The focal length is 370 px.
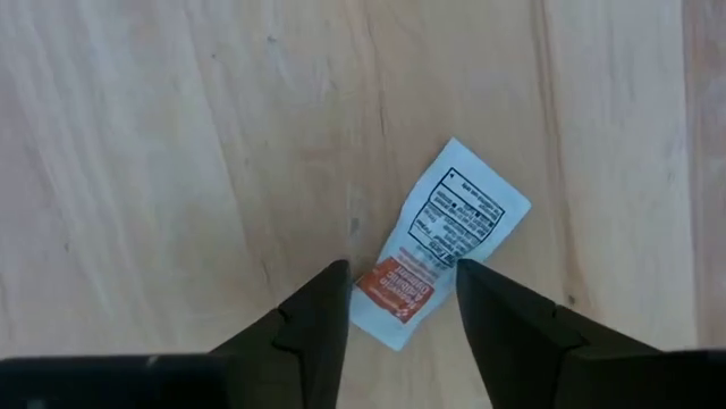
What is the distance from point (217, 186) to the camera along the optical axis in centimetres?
9.9

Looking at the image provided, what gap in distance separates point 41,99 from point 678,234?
0.187 meters

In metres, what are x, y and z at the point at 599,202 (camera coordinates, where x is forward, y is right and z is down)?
(0.112, 0.072, -0.002)

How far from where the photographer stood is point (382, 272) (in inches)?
4.20

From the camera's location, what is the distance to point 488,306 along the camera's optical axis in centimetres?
8.2

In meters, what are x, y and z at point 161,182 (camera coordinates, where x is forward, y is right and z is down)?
(0.097, -0.054, -0.007)

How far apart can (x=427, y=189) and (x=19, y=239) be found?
0.109m

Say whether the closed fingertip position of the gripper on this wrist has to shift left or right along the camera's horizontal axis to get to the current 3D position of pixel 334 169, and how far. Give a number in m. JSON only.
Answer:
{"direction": "left", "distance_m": 0.019}

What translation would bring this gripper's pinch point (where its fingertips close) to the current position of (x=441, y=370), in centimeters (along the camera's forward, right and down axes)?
(0.4, 1.3, 3.2)

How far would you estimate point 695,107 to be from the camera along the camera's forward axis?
0.362 feet

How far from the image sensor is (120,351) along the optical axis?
10.3 centimetres

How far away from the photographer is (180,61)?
0.092m

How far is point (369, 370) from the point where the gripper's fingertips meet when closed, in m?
0.032

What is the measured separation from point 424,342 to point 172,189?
0.276 ft

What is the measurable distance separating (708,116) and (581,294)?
0.066 m

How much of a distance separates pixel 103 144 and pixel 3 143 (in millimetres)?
23

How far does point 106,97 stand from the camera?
0.301 feet

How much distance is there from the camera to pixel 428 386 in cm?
11.4

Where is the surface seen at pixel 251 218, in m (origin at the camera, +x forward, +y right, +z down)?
(0.101, -0.032, 0.003)

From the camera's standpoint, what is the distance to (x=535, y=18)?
10.1 cm

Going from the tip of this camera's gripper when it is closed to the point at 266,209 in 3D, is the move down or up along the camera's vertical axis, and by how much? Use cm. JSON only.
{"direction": "up", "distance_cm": 1.9}

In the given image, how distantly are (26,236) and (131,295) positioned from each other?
0.097 ft
